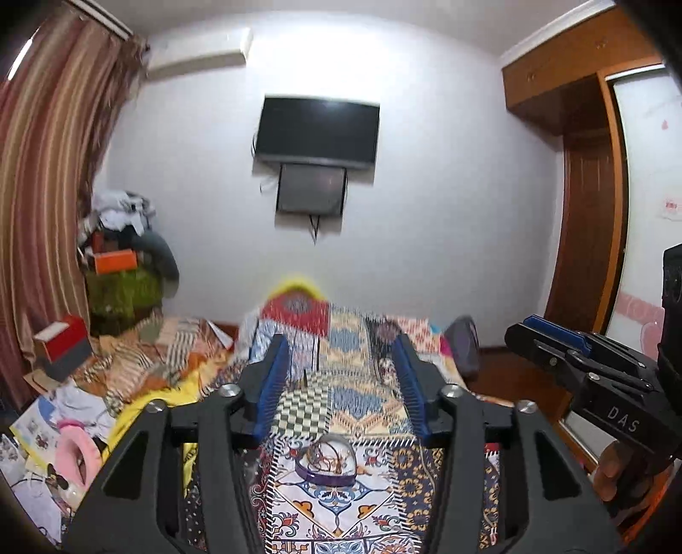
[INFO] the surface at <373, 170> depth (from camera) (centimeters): 156
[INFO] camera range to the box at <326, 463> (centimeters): 34
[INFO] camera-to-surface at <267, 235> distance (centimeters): 160
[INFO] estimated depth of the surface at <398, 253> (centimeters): 169
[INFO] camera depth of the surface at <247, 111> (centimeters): 140
